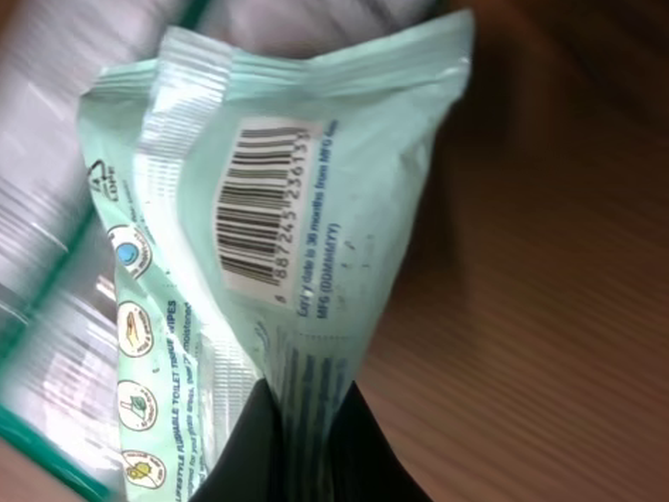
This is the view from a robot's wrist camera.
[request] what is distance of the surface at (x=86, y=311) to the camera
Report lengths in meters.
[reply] 0.190
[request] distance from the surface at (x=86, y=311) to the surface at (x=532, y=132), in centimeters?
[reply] 19.8
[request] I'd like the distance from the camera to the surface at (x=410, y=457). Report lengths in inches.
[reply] 7.9
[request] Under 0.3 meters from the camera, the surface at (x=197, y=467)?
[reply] yes
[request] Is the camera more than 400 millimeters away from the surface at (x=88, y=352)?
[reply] no
